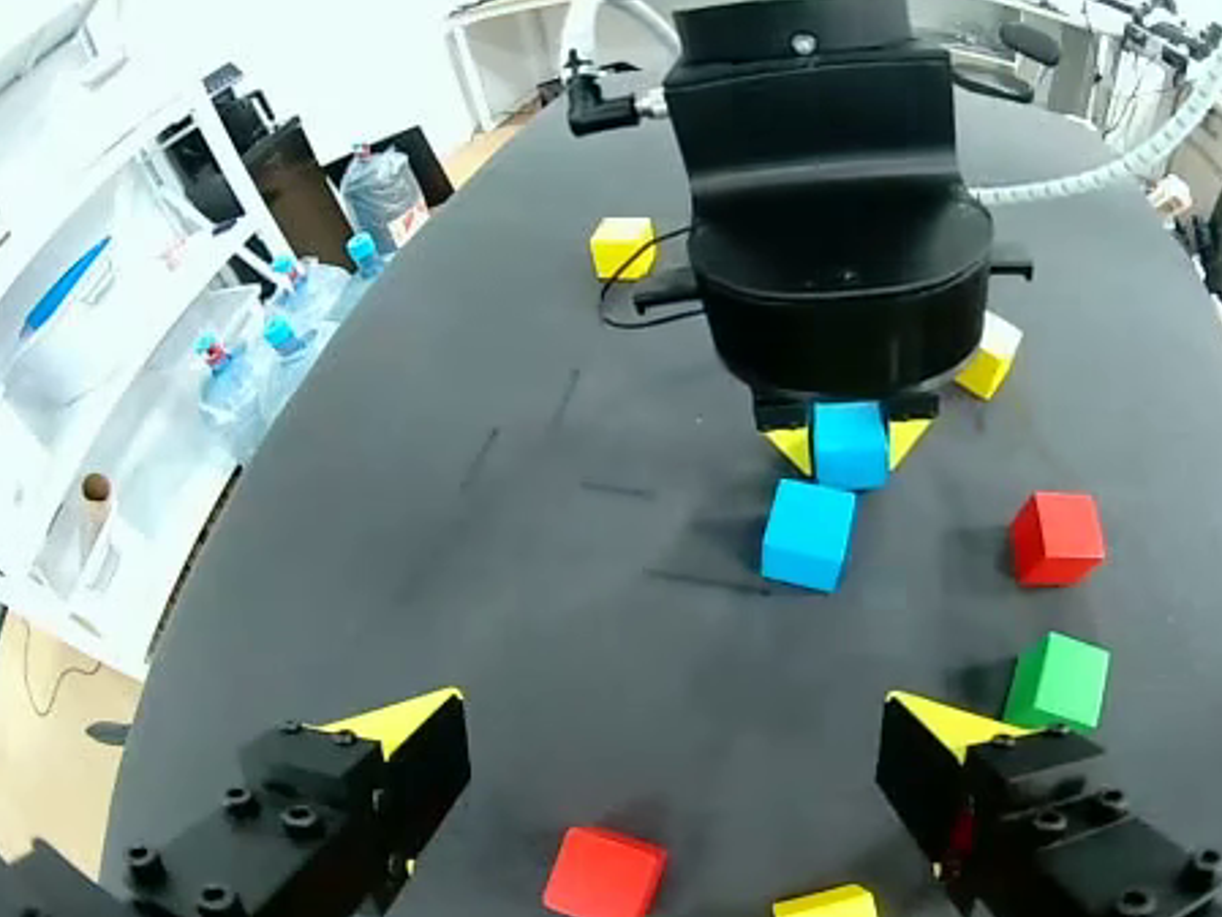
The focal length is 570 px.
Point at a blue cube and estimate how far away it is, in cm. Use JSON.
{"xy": [812, 518], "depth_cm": 20.7}
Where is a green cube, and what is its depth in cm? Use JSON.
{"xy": [1060, 676], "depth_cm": 16.0}
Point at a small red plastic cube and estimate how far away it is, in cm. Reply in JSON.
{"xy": [605, 874], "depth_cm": 14.8}
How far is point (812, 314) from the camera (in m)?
0.100
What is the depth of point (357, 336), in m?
0.361
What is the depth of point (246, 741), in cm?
20.7
